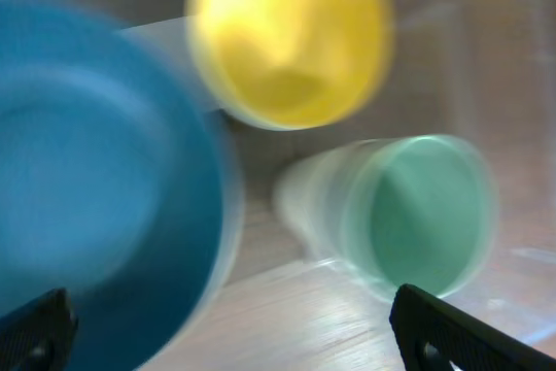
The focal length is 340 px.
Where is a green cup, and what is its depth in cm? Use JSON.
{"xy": [385, 202], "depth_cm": 18.9}
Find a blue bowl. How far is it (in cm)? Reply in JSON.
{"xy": [72, 195], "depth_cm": 21.3}
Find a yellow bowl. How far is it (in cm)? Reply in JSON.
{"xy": [291, 57], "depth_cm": 24.4}
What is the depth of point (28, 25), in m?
0.17
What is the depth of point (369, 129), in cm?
29.0
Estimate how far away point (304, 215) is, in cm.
19.4
